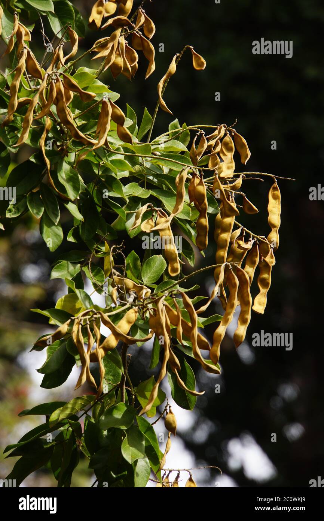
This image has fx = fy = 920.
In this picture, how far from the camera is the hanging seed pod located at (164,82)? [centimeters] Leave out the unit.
96.5
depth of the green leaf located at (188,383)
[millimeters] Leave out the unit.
933
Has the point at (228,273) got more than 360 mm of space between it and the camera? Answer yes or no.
Yes
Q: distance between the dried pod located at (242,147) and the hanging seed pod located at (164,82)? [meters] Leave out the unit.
0.106
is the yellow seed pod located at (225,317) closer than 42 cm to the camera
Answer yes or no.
No
